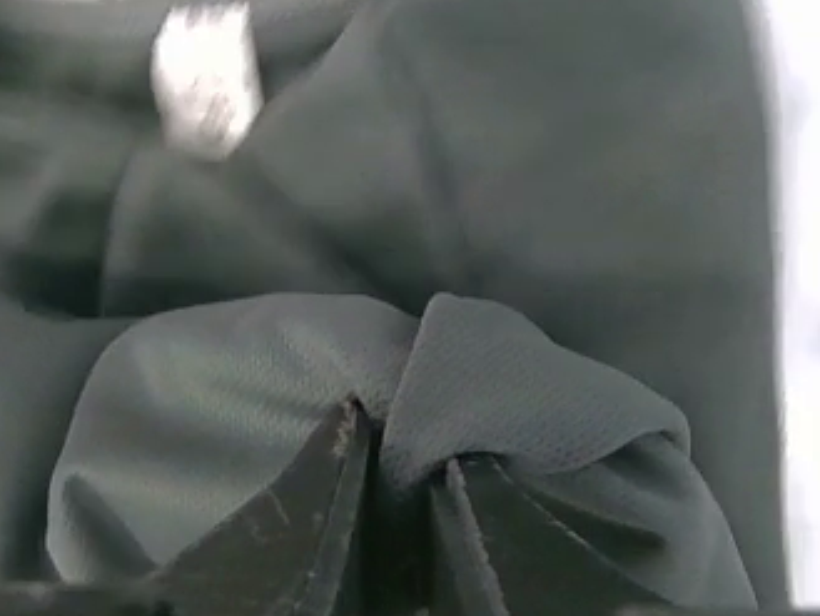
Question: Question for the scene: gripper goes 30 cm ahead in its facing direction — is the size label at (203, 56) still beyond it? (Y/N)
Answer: N

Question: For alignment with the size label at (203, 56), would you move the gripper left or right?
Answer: left

